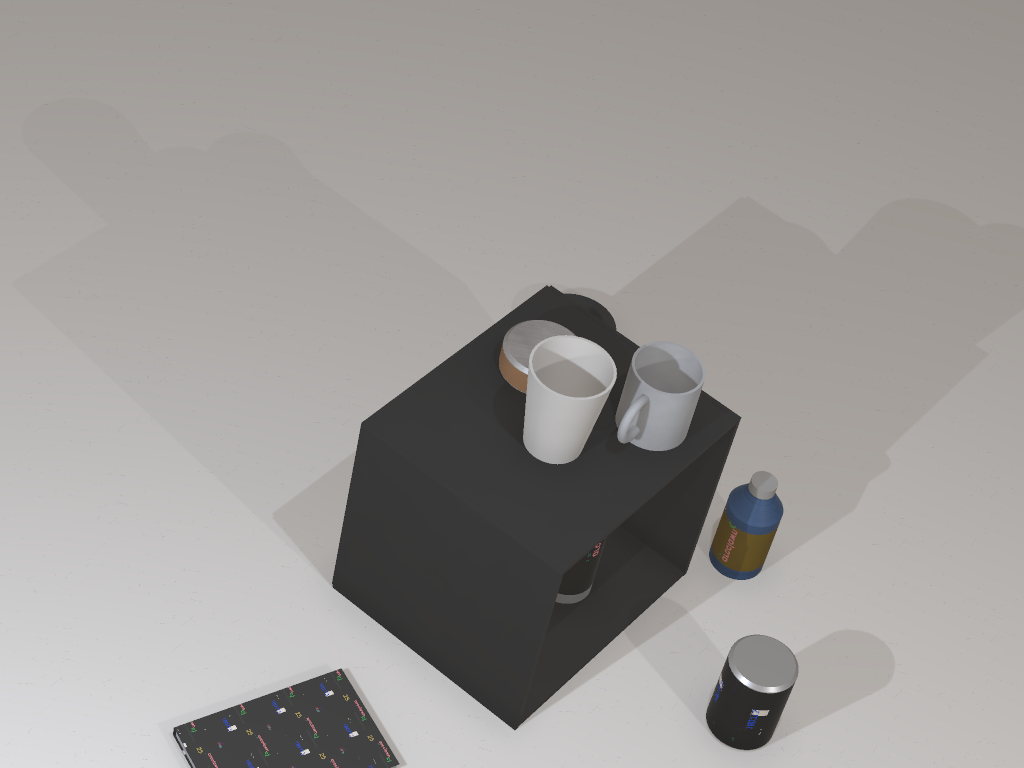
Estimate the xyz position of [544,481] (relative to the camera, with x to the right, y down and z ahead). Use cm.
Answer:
(3.2, 9.7, 234.9)

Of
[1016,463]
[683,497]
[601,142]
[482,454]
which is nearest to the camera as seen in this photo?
[482,454]

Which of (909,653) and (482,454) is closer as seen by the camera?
(482,454)

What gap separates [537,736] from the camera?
245.2 cm

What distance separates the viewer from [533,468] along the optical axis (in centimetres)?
235.8

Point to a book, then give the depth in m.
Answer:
(290, 731), 2.388 m

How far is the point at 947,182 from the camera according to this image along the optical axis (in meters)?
3.20

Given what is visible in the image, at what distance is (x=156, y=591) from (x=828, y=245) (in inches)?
41.27

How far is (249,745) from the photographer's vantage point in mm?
2368

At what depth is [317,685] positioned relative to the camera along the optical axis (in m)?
2.43

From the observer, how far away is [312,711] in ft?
7.90

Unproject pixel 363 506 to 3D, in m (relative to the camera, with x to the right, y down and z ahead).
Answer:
(-0.152, 0.126, 2.427)

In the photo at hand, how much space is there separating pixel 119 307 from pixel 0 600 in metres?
0.45

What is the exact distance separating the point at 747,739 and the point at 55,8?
138.4 cm

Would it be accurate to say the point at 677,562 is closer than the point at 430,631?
No

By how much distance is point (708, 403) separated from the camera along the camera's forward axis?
2.46 m

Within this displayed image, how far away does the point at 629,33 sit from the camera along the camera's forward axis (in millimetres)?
3308

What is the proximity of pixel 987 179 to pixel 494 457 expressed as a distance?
1.14 meters

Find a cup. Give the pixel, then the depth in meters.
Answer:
[565,396], 2.281 meters
